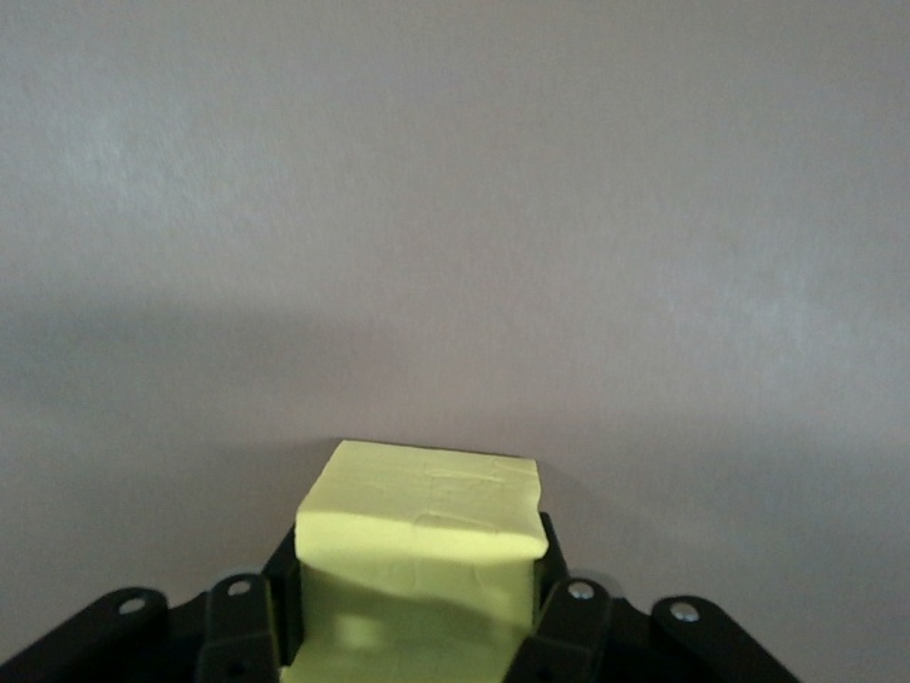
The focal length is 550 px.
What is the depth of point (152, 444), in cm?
18.8
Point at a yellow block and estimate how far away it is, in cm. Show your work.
Pixel: (421, 541)
Endpoints: (300, 560), (532, 579)
Size in the image = √((532 − 300)² + (579 − 560)²) = 233 px
True size ≈ 5.4 cm
Distance from the camera = focal length × true size / size in the image = 550 × 5.4 / 233 = 12.7 cm
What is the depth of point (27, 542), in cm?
19.0
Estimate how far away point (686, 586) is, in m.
0.19
